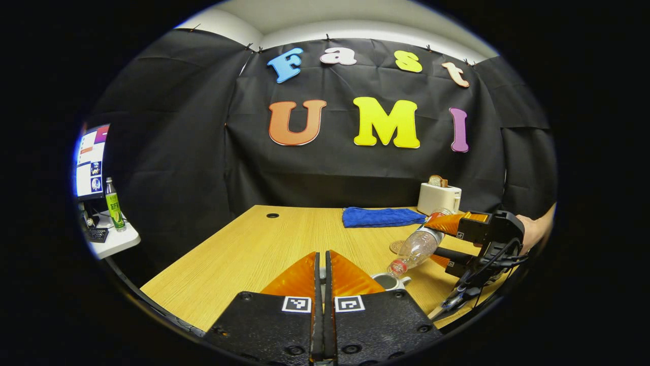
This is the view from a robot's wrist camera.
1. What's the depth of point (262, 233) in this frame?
around 470 mm
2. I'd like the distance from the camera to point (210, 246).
around 331 mm
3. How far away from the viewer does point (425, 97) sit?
around 662 mm
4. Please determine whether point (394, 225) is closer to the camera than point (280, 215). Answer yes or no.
yes
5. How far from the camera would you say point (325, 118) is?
around 755 mm
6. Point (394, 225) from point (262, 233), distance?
around 466 mm
